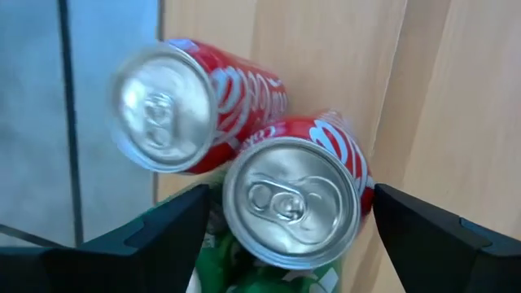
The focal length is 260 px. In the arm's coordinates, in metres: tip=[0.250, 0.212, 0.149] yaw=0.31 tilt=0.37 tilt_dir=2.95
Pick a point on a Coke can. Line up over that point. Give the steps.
Coke can: pixel (299, 183)
Where the gripper would land: (287, 195)
Offset right in the image ≈ 0.006 m
Offset up in the image ≈ 0.006 m
Image right, in the arm's axes = (cos(yaw), sin(yaw)) = (cos(0.31), sin(0.31)) = (0.952, 0.305)
Image up, in the arm's axes = (-sin(yaw), cos(yaw)) = (-0.305, 0.952)
Move = offset right * image right + offset up * image up = 0.006 * (0.952, 0.305) + 0.006 * (-0.305, 0.952) = (0.004, 0.008) m
Goal = tip + move = (0.250, 0.212) + (0.004, 0.008) = (0.254, 0.220) m
Distance to move = sqrt(0.004^2 + 0.008^2) = 0.009 m
Lined up before moving (within 0.02 m)? 0.009 < 0.02, so yes
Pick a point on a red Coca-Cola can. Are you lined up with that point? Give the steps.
Red Coca-Cola can: pixel (194, 96)
Where the gripper would land: (287, 195)
Offset right in the image ≈ -0.038 m
Offset up in the image ≈ 0.041 m
Image right, in the arm's axes = (cos(yaw), sin(yaw)) = (cos(0.31), sin(0.31)) = (0.952, 0.305)
Image up, in the arm's axes = (-sin(yaw), cos(yaw)) = (-0.305, 0.952)
Move = offset right * image right + offset up * image up = -0.038 * (0.952, 0.305) + 0.041 * (-0.305, 0.952) = (-0.049, 0.027) m
Goal = tip + move = (0.250, 0.212) + (-0.049, 0.027) = (0.201, 0.239) m
Distance to move = sqrt((-0.049)^2 + 0.027^2) = 0.056 m
Lined up (within 0.02 m)? 0.056 >= 0.02, so no
